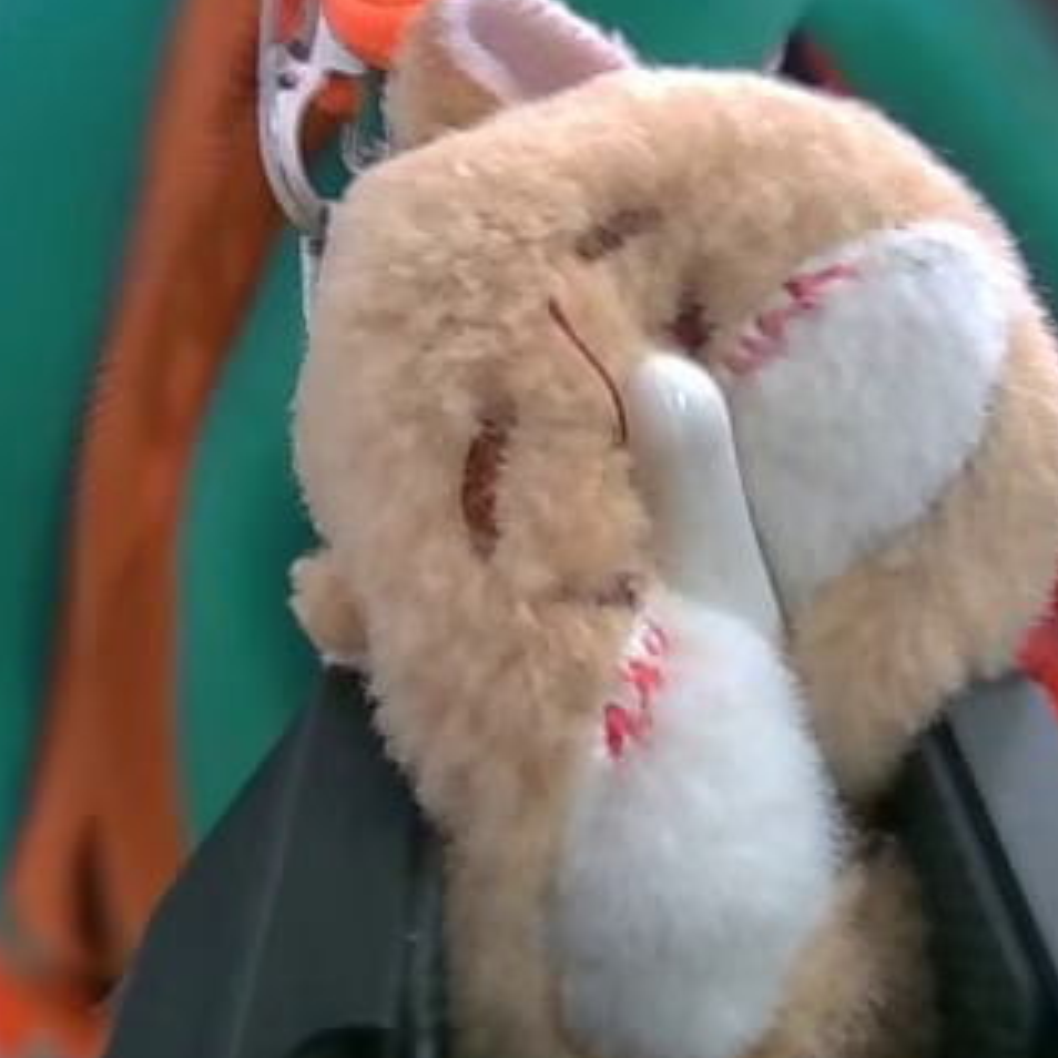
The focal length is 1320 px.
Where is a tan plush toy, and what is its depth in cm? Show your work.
Pixel: (693, 450)
Endpoints: (296, 580), (921, 728)
Span in the image = √((921 - 296)² + (728 - 580)²) = 642 px
Physical span ≈ 3.7 cm
Depth = focal length × physical span / span in the image = 1320 × 3.7 / 642 = 7.6 cm
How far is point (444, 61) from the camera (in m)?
0.092
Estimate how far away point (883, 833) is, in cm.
7.4
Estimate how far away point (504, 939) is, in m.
0.067
